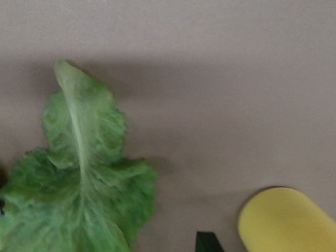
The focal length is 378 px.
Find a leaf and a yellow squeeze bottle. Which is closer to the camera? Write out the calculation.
Leaf: at (77, 190), depth ≈ 28.2 cm
Yellow squeeze bottle: at (326, 248), depth ≈ 22.0 cm
Depths: 22.0 < 28.2
Closer: yellow squeeze bottle
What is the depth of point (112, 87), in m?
0.284
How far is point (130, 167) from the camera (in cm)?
28.1
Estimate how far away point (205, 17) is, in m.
0.272
